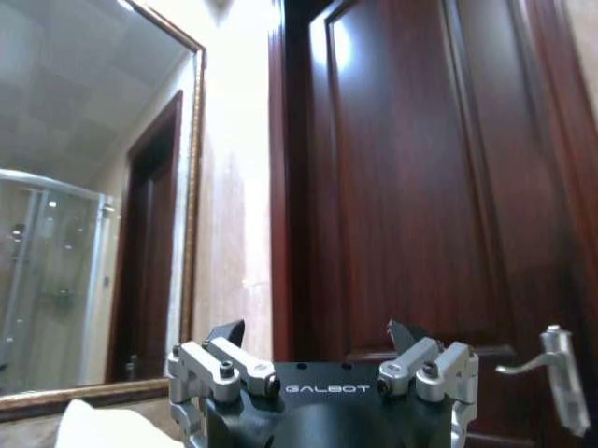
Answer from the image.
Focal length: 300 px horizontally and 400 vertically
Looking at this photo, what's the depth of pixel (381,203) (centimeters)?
85.6 cm
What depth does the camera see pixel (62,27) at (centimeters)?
88.2 cm
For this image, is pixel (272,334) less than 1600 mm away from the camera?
yes
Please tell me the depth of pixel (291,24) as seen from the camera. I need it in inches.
46.5 in
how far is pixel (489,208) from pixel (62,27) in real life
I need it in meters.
1.207 m
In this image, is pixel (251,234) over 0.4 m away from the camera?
yes
